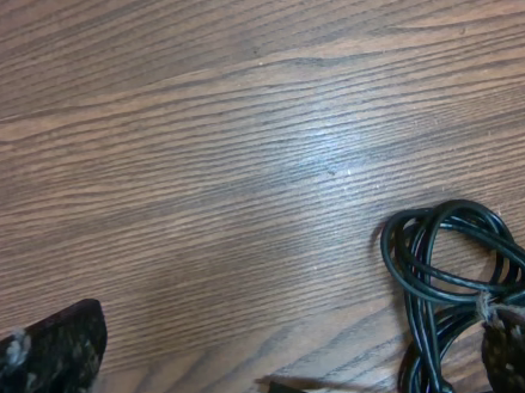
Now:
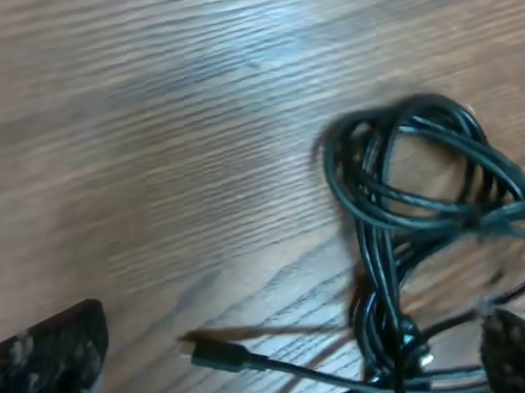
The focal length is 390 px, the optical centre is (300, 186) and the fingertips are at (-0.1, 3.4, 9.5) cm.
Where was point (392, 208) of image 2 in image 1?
[433, 283]
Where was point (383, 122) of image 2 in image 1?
[427, 219]
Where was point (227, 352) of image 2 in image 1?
out of view
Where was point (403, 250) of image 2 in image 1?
[444, 321]
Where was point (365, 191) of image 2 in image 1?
[412, 270]
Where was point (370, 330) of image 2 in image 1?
out of view
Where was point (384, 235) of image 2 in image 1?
[427, 305]
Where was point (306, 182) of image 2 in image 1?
[366, 261]
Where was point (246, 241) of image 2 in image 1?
[316, 304]
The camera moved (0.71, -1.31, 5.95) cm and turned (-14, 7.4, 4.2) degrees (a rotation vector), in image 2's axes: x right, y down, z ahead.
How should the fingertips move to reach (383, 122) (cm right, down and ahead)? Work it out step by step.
Same point in image 1: (427, 219)
Lens distortion: small, but there's too little parallax to triangulate reliably
Estimated depth ≈ 17.1 cm
Right of the camera = (x − centre x) × depth ÷ focal length = (383 − 300) × 17.1 ÷ 390 = 3.6 cm
Down from the camera = (y − centre y) × depth ÷ focal length = (122 − 186) × 17.1 ÷ 390 = -2.8 cm
Offset = (right, down, depth) − fingertips = (3.6, -2.8, 17.1) − (-0.1, 3.4, 9.5) = (3.7, -6.2, 7.6) cm
Between the fingers? no
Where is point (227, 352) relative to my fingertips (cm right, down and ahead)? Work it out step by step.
Same point in image 1: out of view, so can't triangulate
Estimated depth ≈ 17.8 cm
Right of the camera = (x − centre x) × depth ÷ focal length = (227 − 300) × 17.8 ÷ 390 = -3.3 cm
Down from the camera = (y − centre y) × depth ÷ focal length = (352 − 186) × 17.8 ÷ 390 = 7.6 cm
Offset = (right, down, depth) − fingertips = (-3.3, 7.6, 17.8) − (-0.1, 3.4, 9.5) = (-3.2, 4.2, 8.3) cm
Between the fingers? no
